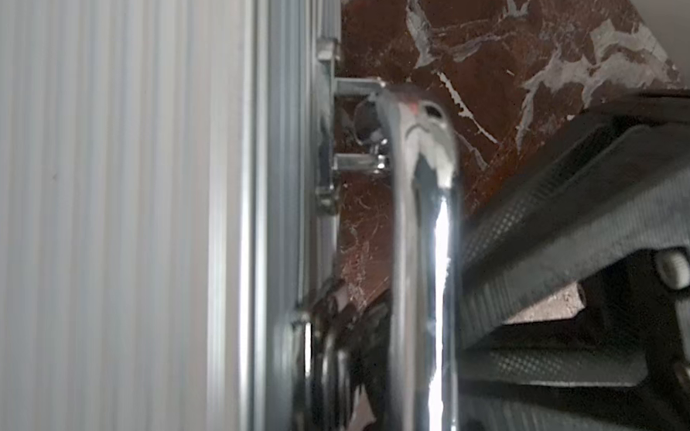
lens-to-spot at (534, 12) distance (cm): 19
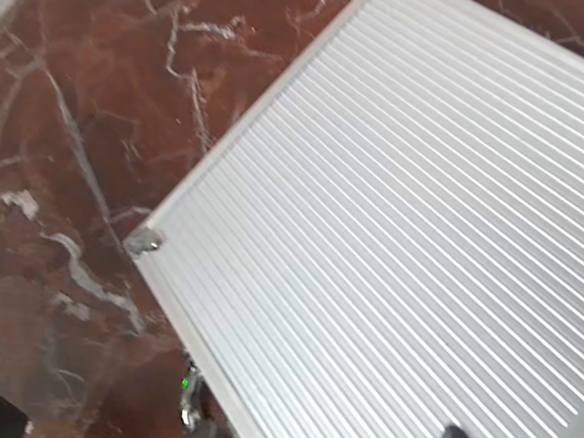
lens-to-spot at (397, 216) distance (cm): 25
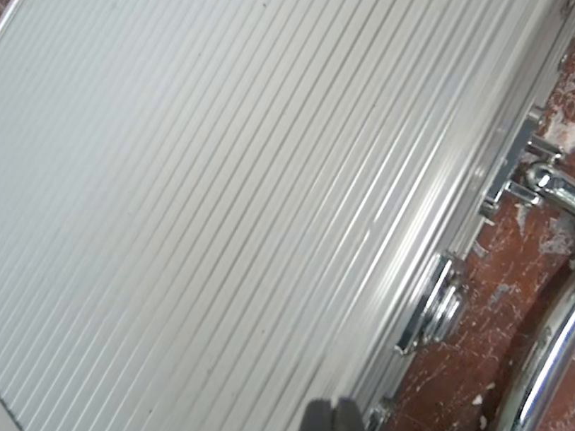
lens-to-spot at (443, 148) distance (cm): 11
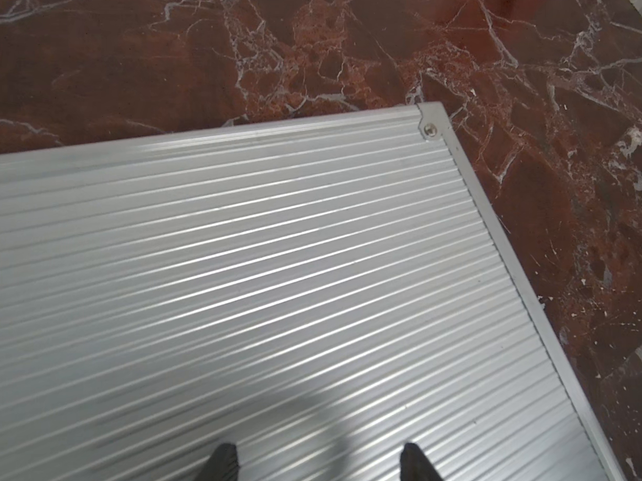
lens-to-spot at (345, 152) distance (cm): 21
